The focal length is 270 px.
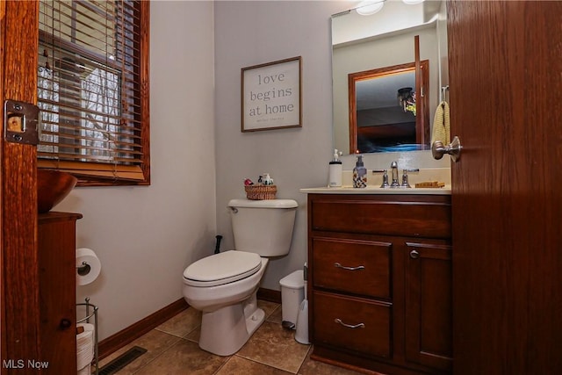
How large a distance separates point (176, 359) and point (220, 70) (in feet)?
6.42

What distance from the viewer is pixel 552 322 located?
1.34 feet

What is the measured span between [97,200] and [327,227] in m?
1.15

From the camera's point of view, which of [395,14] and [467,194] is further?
[395,14]

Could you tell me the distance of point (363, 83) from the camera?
170cm

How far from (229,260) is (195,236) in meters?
0.55

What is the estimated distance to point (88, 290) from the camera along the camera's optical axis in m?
1.30

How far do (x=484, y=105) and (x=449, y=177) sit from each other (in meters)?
0.99

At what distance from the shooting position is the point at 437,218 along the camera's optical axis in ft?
3.55

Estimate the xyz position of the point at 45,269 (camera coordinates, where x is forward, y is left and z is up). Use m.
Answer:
(0.76, 0.67, -0.23)

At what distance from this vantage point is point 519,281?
482 millimetres

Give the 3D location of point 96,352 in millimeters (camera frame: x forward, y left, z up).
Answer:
(1109, 767, -685)

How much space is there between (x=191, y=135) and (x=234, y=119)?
13.9 inches

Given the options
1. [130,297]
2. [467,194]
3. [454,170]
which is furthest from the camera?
[130,297]

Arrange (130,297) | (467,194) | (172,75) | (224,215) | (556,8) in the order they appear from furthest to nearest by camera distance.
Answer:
(224,215) → (172,75) → (130,297) → (467,194) → (556,8)

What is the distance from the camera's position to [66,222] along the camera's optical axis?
0.82 metres

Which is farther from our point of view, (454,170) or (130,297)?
(130,297)

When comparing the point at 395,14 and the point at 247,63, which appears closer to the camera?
the point at 395,14

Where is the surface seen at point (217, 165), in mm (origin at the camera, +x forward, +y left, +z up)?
(2143, 510, 176)

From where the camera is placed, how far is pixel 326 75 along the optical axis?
1.79 meters

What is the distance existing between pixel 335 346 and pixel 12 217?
51.0 inches

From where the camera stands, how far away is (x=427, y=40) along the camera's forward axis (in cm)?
155

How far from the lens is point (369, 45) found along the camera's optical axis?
1.68 metres
